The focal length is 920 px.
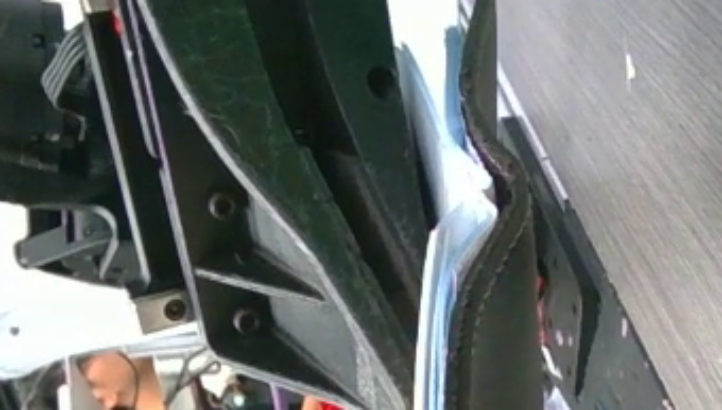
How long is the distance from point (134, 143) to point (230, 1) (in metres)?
0.046

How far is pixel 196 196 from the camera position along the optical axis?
0.226 m

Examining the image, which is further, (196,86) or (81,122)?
(81,122)

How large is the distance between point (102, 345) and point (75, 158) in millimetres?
240

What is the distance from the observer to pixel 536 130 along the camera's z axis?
54.7 cm

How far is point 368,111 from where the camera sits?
212 millimetres

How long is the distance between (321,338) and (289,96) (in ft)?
0.185

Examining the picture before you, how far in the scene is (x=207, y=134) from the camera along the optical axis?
0.668 feet

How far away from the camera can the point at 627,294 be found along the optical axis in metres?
0.390

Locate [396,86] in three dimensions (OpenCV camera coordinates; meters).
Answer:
(0.009, -0.027, 0.217)

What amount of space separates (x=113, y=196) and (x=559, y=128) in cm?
24.2

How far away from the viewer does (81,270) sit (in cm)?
37.5

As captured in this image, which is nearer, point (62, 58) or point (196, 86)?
point (196, 86)

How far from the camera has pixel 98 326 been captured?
0.518 meters

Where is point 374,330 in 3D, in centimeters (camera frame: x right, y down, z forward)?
(0.3, 2.5, 18.5)

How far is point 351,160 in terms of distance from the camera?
0.209 metres

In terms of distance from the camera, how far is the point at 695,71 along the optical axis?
300 millimetres

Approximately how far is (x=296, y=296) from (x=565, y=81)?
29.1 centimetres

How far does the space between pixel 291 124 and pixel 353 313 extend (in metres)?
0.052

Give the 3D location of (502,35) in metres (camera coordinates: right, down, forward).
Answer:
(0.095, -0.111, 0.623)
